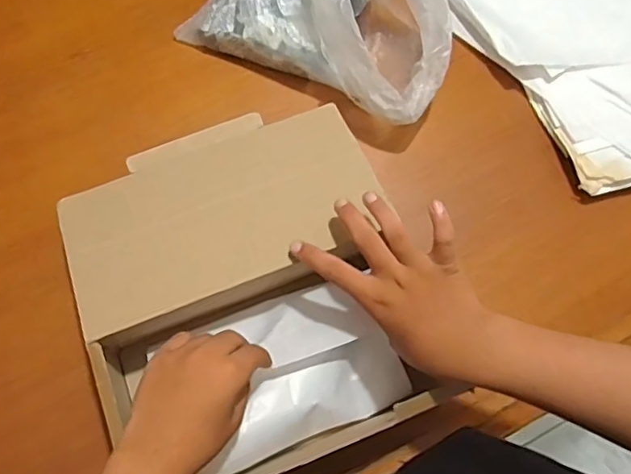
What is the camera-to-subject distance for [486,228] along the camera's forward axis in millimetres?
601

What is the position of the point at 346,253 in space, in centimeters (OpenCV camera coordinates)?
(2.3, 1.2, 46.6)

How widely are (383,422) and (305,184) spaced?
20.7cm

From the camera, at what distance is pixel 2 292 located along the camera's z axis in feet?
1.75

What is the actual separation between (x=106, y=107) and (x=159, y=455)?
0.38m

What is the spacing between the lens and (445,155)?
61.6cm

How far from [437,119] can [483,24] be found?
0.11 m

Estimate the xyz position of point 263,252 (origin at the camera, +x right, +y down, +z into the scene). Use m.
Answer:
(-0.046, 0.013, 0.499)

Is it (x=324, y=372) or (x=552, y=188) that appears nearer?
(x=324, y=372)

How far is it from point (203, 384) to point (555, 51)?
1.641 feet

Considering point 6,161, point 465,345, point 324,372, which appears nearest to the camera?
point 465,345

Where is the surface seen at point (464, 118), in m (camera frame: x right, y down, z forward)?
(0.158, -0.129, 0.632)

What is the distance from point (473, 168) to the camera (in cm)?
61.7

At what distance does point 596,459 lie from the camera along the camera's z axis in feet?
1.66

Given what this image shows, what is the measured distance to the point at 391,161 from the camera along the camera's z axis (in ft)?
2.00

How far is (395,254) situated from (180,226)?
18.5 centimetres

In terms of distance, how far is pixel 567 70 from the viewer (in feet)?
2.05

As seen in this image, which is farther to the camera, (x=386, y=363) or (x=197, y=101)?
(x=197, y=101)

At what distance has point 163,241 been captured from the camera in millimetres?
482

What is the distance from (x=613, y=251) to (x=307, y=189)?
31.0 cm

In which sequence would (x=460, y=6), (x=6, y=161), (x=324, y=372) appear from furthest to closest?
(x=460, y=6)
(x=6, y=161)
(x=324, y=372)

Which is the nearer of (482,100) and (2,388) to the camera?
(2,388)

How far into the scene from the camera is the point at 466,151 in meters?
0.62
